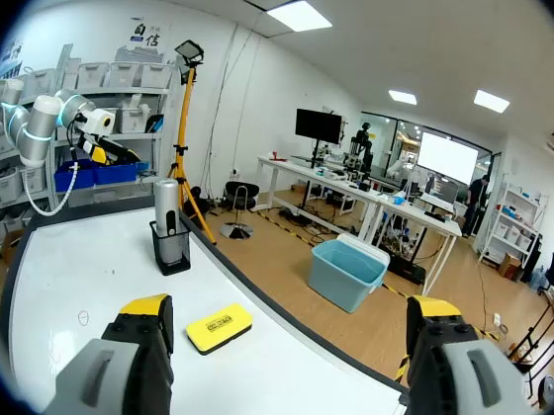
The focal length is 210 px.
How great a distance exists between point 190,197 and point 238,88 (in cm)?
174.1

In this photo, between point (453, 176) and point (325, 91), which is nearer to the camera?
point (453, 176)

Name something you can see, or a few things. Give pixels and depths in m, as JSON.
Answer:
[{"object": "eraser", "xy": [218, 328], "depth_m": 0.273}, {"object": "probe", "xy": [168, 207], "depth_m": 0.359}]

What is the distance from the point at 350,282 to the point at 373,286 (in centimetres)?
15.9

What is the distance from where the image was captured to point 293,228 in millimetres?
2548

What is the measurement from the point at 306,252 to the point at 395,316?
3.557ft

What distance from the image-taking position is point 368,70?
2.932 metres

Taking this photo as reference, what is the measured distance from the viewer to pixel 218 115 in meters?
2.490

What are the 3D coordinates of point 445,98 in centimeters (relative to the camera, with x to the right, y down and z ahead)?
(312.8, -209.4, 254.2)

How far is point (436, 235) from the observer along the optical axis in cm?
321.8

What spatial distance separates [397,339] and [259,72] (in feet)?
11.551

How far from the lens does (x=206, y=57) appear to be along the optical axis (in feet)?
6.594

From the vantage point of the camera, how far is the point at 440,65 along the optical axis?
1.691m

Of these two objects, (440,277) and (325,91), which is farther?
(325,91)

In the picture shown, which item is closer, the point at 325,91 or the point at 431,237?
the point at 431,237

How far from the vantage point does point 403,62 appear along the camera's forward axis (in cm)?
215.5

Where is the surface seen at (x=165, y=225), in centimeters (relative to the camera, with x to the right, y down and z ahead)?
(-21.9, 3.5, 36.7)

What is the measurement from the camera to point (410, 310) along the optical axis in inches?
3.09
